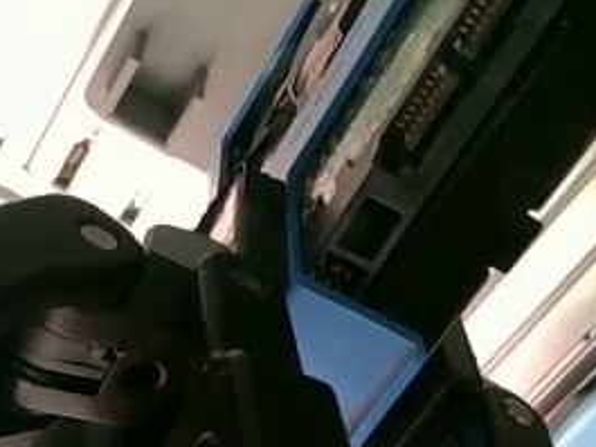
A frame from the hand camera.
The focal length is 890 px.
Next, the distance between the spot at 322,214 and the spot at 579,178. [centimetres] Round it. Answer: about 38 cm
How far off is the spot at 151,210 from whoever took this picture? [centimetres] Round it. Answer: about 48 cm
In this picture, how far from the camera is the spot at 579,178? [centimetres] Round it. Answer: about 50 cm
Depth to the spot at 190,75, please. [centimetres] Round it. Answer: about 44 cm
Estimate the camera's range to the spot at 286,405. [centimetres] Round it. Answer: about 9 cm
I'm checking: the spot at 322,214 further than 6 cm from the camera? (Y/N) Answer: Y
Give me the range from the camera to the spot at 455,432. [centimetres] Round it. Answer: about 13 cm
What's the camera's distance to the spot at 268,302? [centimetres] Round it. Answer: about 12 cm
